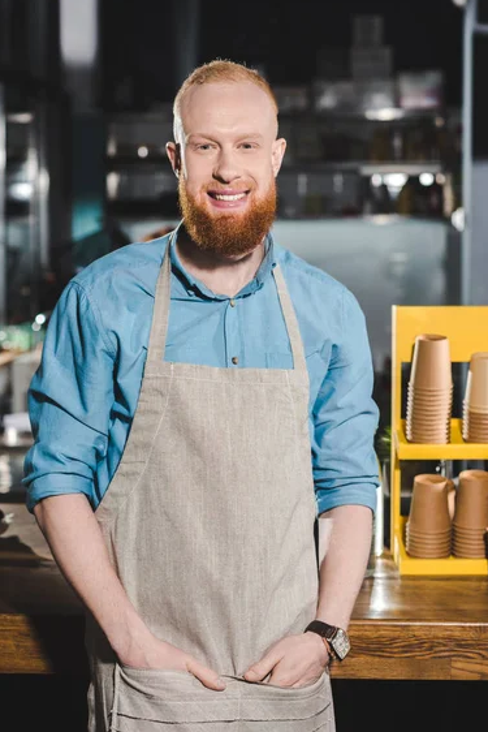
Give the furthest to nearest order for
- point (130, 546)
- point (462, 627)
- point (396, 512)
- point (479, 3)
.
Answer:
point (479, 3) → point (396, 512) → point (462, 627) → point (130, 546)

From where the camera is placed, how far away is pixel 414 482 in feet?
7.25

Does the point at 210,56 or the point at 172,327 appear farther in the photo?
the point at 210,56

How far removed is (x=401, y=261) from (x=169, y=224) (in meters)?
1.61

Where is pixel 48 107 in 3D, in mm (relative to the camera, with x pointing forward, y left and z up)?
(6964, 1245, 1648)

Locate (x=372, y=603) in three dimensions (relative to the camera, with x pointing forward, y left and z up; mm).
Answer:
(2012, -238, -438)

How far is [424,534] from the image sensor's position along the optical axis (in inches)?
85.7

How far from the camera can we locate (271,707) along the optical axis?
5.10 feet

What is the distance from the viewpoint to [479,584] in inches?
84.0

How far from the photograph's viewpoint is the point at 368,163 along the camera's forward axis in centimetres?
714

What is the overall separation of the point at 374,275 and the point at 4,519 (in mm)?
5226

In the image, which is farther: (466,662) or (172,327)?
(466,662)

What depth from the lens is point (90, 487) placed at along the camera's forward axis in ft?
5.17

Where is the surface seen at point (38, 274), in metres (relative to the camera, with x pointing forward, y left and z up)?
(6.85, 1.29, 0.58)

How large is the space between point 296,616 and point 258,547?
0.12m

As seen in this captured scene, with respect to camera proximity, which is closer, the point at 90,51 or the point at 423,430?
the point at 423,430

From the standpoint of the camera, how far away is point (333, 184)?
24.0 ft

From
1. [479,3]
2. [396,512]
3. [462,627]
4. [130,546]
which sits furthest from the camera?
[479,3]

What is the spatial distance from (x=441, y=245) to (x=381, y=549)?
530cm

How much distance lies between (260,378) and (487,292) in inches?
223

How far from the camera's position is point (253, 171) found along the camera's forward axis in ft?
5.16

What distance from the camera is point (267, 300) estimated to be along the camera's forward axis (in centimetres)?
166

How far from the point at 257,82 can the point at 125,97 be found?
586 cm
